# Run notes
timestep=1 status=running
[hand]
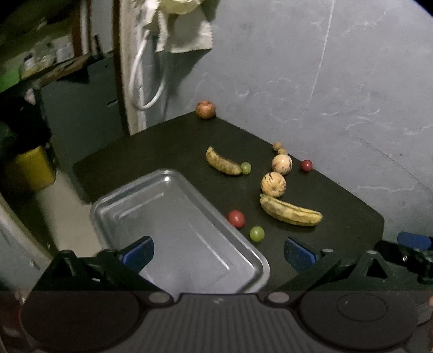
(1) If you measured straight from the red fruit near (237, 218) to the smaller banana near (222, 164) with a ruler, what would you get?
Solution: ~5.6 in.
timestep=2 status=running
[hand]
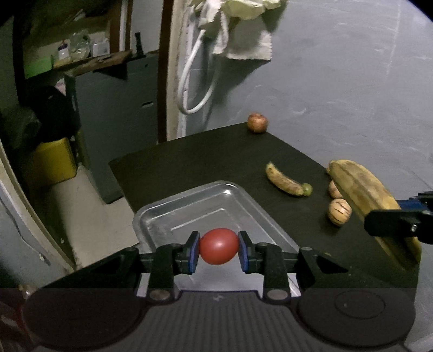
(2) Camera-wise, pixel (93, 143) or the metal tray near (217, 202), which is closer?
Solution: The metal tray near (217, 202).
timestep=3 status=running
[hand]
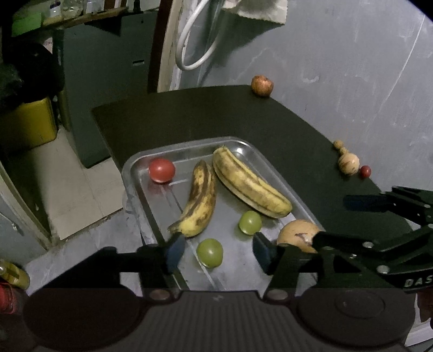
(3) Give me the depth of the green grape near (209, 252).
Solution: ~6.9 in.
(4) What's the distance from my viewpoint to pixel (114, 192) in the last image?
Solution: ~40.5 in.
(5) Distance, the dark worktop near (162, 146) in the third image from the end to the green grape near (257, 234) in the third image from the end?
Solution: ~13.2 in.
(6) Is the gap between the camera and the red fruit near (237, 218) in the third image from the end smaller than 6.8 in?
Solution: No.
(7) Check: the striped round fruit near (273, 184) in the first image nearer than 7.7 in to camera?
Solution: No.
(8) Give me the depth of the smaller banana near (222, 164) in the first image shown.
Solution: ~17.7 in.
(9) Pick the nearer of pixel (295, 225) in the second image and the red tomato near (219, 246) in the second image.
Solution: The red tomato near (219, 246) in the second image.
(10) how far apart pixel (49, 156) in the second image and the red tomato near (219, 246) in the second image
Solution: ~62.8 in.
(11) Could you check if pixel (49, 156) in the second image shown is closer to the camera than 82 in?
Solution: Yes.
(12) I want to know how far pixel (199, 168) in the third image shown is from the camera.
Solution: ~9.1 in.
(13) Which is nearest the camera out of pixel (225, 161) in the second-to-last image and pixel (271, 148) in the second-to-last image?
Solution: Pixel (225, 161) in the second-to-last image.
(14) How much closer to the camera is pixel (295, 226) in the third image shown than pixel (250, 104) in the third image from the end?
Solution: 14.9 in.
